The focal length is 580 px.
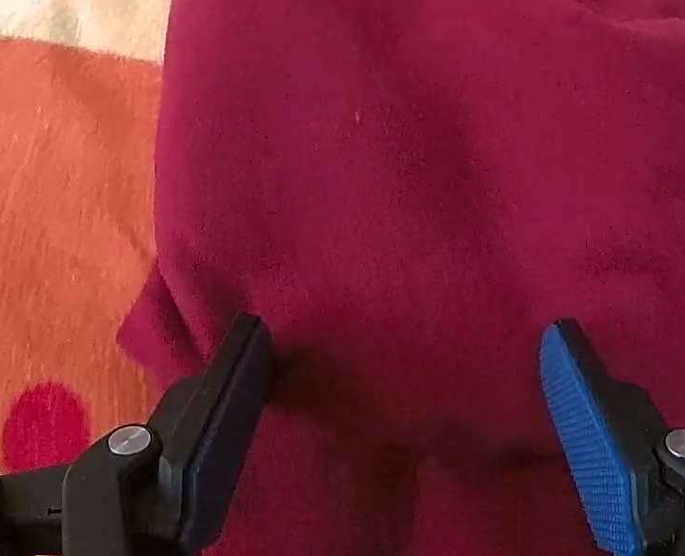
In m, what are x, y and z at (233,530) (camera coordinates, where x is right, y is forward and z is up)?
(-0.025, 0.120, -0.057)

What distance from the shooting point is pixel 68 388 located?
0.146 m

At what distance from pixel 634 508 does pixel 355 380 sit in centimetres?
6.7

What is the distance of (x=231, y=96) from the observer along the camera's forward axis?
133mm

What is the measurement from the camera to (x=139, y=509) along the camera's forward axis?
0.247ft

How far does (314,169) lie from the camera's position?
0.425 ft

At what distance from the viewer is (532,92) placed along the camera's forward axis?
0.121 meters

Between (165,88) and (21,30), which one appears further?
(21,30)

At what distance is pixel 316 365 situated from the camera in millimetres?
125

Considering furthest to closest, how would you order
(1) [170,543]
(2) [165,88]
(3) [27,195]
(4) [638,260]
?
(3) [27,195] → (2) [165,88] → (4) [638,260] → (1) [170,543]

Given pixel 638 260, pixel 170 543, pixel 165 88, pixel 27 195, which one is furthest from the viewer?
pixel 27 195

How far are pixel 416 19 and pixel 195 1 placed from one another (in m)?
0.058

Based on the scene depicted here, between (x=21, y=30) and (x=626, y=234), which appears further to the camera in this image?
(x=21, y=30)

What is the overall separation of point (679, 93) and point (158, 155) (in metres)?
0.126

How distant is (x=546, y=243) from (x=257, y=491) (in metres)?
0.084

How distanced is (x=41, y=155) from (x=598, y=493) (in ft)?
0.560

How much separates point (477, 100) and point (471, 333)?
0.173 feet

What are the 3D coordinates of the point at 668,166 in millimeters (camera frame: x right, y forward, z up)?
(73, 114, 23)

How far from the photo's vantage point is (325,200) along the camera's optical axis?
128 millimetres

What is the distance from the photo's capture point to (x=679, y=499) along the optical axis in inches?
2.67

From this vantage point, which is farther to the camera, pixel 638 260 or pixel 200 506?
pixel 638 260

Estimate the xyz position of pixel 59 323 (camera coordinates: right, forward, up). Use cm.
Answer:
(-8.0, 15.1, -1.5)

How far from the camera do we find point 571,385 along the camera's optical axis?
9.8 centimetres
